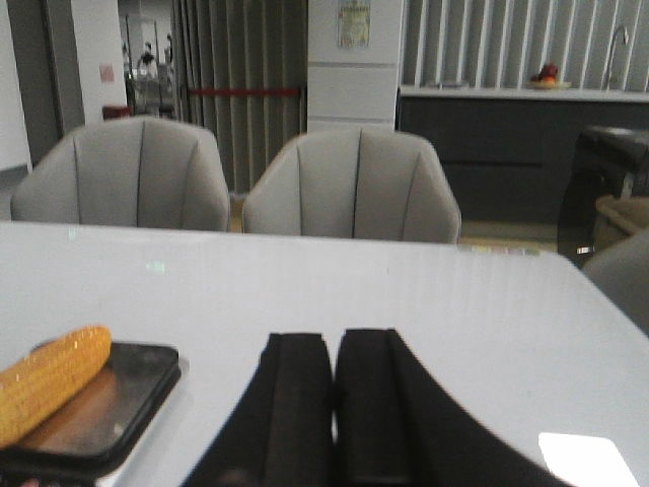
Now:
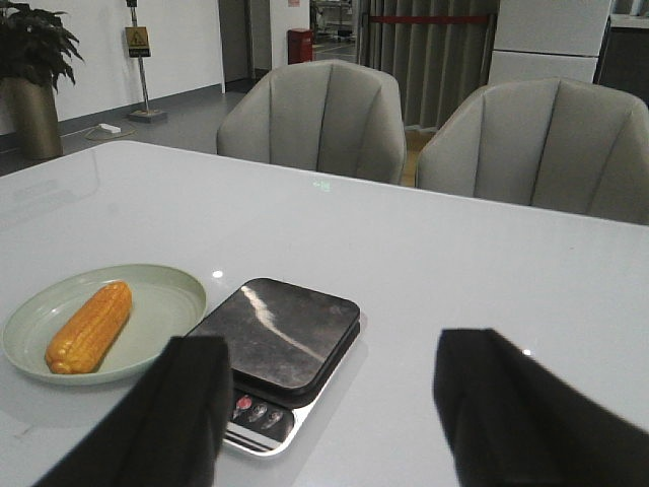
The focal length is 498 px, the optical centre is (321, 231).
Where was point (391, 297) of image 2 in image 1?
[219, 339]
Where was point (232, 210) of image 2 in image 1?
[26, 277]
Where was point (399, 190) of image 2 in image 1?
[225, 236]
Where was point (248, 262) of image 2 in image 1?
[45, 329]
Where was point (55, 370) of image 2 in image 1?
out of view
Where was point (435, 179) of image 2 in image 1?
[262, 227]
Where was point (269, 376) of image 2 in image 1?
[62, 447]
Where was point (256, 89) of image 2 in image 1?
[57, 150]
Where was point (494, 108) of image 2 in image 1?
[308, 156]
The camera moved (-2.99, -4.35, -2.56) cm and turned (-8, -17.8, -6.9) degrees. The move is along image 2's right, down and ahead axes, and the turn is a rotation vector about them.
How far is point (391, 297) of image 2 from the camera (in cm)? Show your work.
In image 1: (219, 339)
Lens distortion: small
With the camera's turn undone = (219, 339) rotated by (8, 17.8, 6.9) degrees = (368, 263)
Disparity in y = 263 − 297 = -34 px
Pixels from centre = 263 − 231 = 32 px
Depth = (focal length × move down − pixels from centre × move ahead) ÷ disparity = (498 × (-4.35) − 32 × (-2.56)) ÷ (-34) = (-2166.3 − (-81.92)) ÷ (-34) = -2084.38 ÷ (-34) = 61.3 cm
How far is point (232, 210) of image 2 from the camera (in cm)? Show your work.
In image 1: (26, 277)
Lens distortion: small
With the camera's turn undone = (26, 277) rotated by (8, 17.8, 6.9) degrees = (208, 183)
Disparity in y = 183 − 210 = -27 px
Pixels from centre = 183 − 231 = -48 px
Depth = (focal length × move down − pixels from centre × move ahead) ÷ disparity = (498 × (-4.35) − (-48) × (-2.56)) ÷ (-27) = (-2166.3 − 122.88) ÷ (-27) = -2289.18 ÷ (-27) = 84.8 cm
